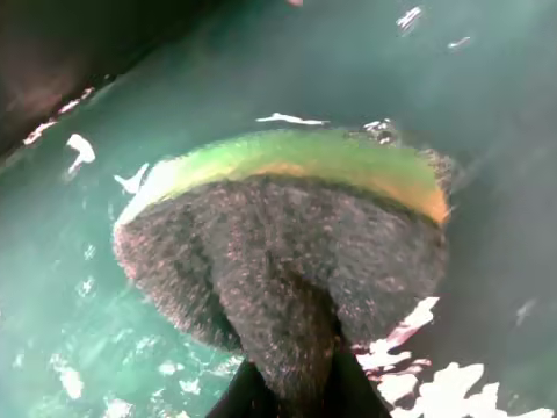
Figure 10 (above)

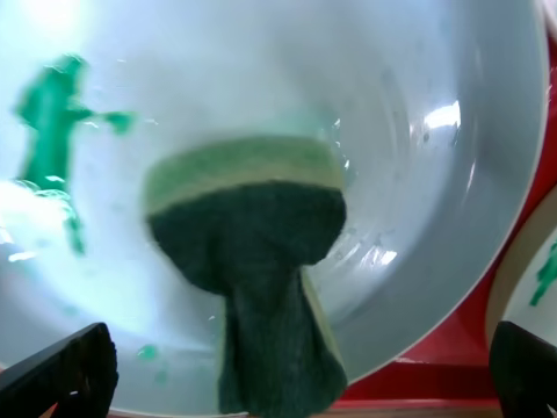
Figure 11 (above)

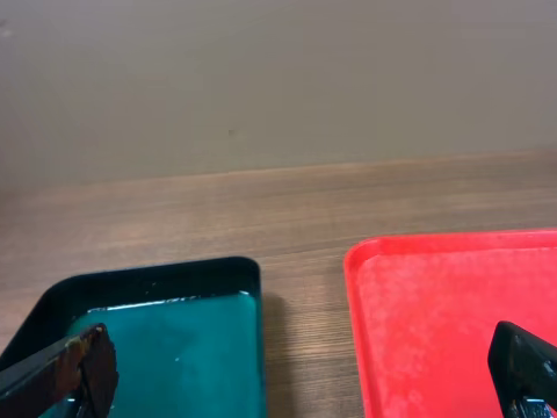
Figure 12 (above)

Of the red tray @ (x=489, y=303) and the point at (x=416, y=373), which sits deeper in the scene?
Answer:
The red tray @ (x=489, y=303).
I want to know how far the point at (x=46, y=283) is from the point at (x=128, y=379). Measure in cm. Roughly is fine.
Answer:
19 centimeters.
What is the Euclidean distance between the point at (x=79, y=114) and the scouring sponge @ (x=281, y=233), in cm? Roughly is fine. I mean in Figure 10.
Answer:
5 centimeters.
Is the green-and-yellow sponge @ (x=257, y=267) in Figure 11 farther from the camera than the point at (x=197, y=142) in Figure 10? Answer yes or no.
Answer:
Yes.
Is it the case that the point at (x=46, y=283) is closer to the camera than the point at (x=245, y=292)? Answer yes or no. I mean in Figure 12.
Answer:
No.
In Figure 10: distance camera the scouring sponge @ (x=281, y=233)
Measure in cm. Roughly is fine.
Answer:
7 centimeters.
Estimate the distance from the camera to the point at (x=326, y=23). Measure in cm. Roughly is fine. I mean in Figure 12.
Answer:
52 centimeters.
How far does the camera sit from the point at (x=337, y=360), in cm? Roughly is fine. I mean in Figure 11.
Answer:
13 centimeters.
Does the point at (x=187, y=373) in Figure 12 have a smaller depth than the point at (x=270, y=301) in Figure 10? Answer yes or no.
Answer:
No.
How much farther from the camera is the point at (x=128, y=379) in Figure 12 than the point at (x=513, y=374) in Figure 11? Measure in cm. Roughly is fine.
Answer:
21 centimeters.
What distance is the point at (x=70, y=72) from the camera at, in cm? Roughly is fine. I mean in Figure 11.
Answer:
10 centimeters.
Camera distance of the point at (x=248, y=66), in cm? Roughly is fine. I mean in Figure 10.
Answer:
7 centimeters.
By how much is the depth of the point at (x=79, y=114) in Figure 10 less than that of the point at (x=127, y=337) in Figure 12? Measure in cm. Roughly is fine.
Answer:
25 centimeters.
